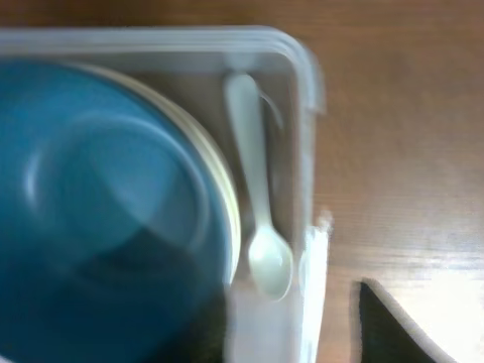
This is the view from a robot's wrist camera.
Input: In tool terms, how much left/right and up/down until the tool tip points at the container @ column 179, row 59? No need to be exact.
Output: left 0.07 m, then up 0.05 m
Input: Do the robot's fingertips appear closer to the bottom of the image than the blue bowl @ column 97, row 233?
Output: yes
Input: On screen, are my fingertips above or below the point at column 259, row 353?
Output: above
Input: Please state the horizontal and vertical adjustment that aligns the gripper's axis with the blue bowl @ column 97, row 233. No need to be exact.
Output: left 0.13 m, then down 0.05 m
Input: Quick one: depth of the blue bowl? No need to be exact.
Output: 0.22 m
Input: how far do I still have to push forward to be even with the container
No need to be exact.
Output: 0.16 m
